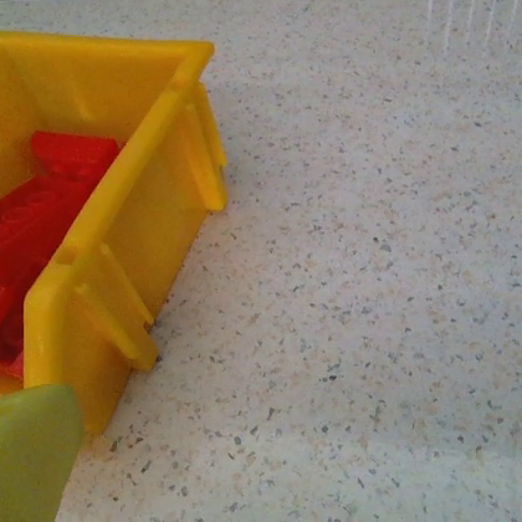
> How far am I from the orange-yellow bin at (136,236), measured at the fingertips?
~11.8cm
